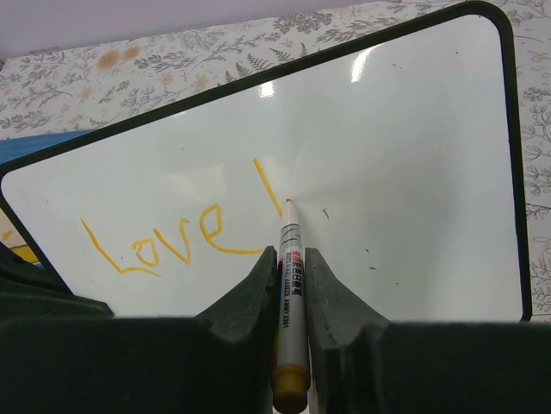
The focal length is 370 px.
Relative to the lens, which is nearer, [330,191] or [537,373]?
[537,373]

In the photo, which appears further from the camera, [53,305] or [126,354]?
[53,305]

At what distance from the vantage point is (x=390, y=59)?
0.579 feet

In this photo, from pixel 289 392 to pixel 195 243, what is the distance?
16.6 centimetres

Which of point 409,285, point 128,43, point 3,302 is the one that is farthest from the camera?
point 128,43

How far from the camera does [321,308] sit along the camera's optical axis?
8.7 centimetres

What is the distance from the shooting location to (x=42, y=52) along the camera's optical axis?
2.163 feet

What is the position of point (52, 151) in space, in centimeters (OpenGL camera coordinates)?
(-12.7, 3.2, -21.9)

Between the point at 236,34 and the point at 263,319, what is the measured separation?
1.692 ft

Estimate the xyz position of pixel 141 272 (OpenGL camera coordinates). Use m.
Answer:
(-0.088, -0.043, -0.249)

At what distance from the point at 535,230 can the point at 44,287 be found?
37.8 cm

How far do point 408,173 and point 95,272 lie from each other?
209 millimetres

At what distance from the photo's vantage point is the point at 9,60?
26.73 inches

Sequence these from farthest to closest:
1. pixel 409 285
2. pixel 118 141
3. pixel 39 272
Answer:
pixel 39 272, pixel 409 285, pixel 118 141

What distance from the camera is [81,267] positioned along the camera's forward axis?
0.831 ft

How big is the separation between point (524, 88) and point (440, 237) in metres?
0.241

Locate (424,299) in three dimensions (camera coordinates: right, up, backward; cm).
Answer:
(9.7, -6.0, -23.6)

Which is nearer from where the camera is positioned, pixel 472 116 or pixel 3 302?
pixel 472 116

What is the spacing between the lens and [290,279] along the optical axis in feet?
0.393

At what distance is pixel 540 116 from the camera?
13.12 inches

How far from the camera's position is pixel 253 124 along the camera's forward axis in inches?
7.78

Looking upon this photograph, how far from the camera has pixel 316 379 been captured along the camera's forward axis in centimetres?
8.1

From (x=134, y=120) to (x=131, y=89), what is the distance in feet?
1.233
